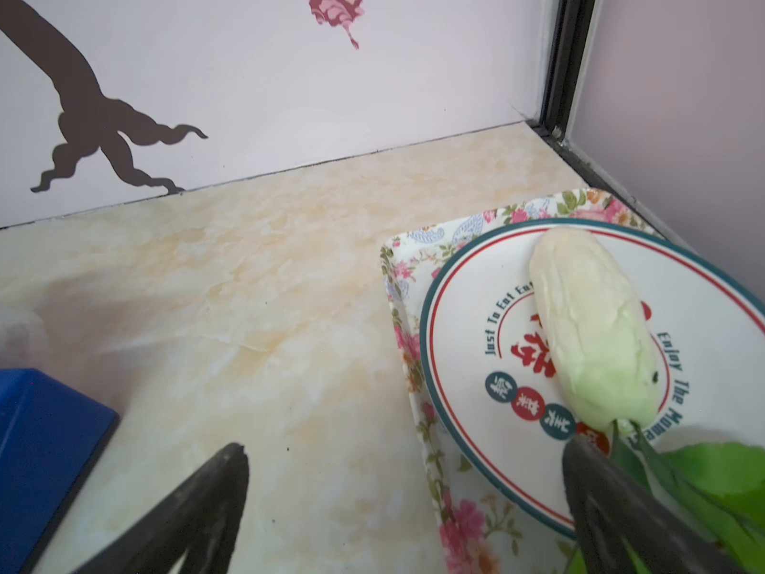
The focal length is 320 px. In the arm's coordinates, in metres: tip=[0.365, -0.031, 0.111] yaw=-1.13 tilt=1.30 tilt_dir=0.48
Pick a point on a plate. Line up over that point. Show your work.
Plate: pixel (454, 282)
Where the gripper would land: (433, 542)
Gap right in the image ≈ 0.026 m
Gap up in the image ≈ 0.141 m
Image right, in the arm's axes = (cos(yaw), sin(yaw)) = (cos(-1.13), sin(-1.13)) = (0.427, -0.904)
Image up, in the arm's axes = (-sin(yaw), cos(yaw)) = (0.904, 0.427)
Move = gap right × image right + gap up × image up = 0.026 × (0.427, -0.904) + 0.141 × (0.904, 0.427) = (0.139, 0.037) m
Target = tip + move = (0.365, -0.031) + (0.139, 0.037) = (0.504, 0.006) m
Distance to move = √(0.139² + 0.037²) = 0.144 m
Lined up already (within 0.02 m)? 0.144 ≥ 0.02, so no
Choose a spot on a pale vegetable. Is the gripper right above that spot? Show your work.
Pale vegetable: pixel (594, 338)
Where the gripper would land: (433, 542)
Gap right in the image ≈ 0.094 m
Gap up in the image ≈ 0.072 m
Image right, in the arm's axes = (cos(yaw), sin(yaw)) = (cos(-1.13), sin(-1.13)) = (0.427, -0.904)
Image up, in the arm's axes = (-sin(yaw), cos(yaw)) = (0.904, 0.427)
Move = gap right × image right + gap up × image up = 0.094 × (0.427, -0.904) + 0.072 × (0.904, 0.427) = (0.105, -0.054) m
Target = tip + move = (0.365, -0.031) + (0.105, -0.054) = (0.470, -0.085) m
Distance to move = √(0.105² + (-0.054)²) = 0.118 m
Lined up (within 0.02 m)? 0.118 ≥ 0.02, so no
